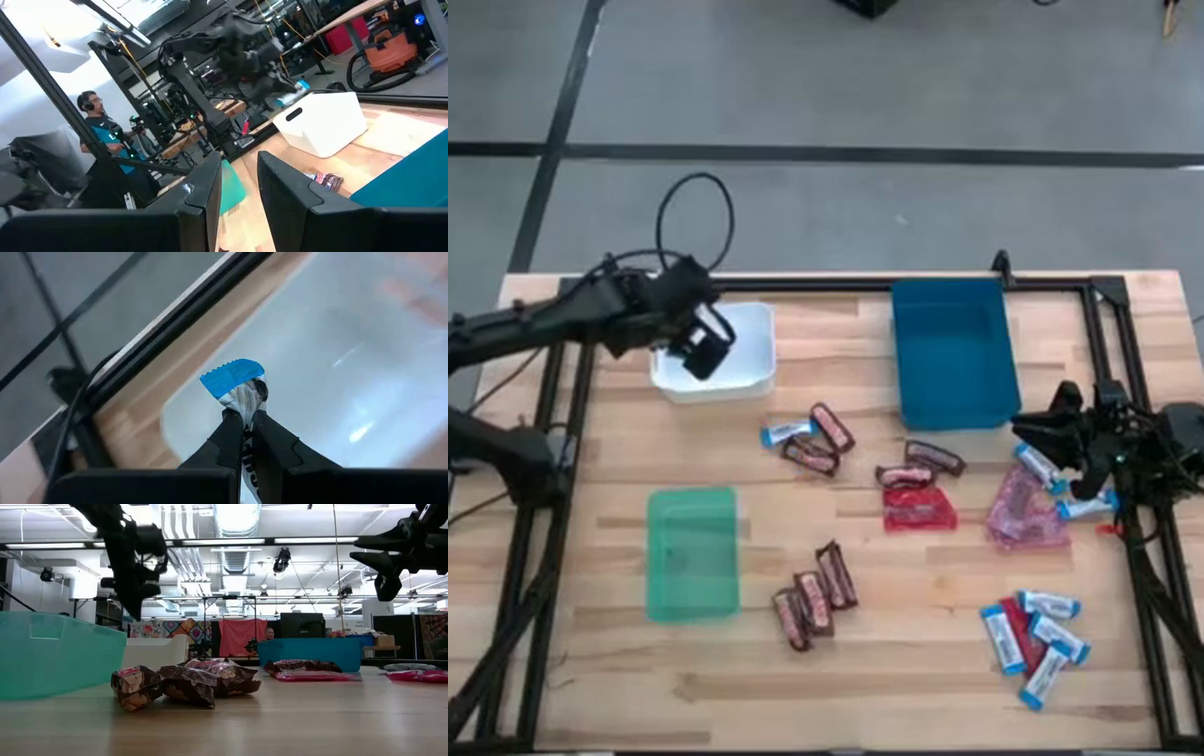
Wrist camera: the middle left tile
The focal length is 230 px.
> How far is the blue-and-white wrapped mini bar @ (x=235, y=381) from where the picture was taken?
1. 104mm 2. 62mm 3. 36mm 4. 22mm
1
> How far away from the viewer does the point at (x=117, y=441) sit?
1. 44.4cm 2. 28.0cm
2
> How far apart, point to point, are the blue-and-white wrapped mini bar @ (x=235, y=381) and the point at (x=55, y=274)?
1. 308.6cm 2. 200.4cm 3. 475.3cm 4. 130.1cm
2
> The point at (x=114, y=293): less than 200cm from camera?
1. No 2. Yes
2
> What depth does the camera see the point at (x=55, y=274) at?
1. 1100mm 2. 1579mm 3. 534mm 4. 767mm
2
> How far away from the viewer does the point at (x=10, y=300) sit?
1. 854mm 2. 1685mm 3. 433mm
2
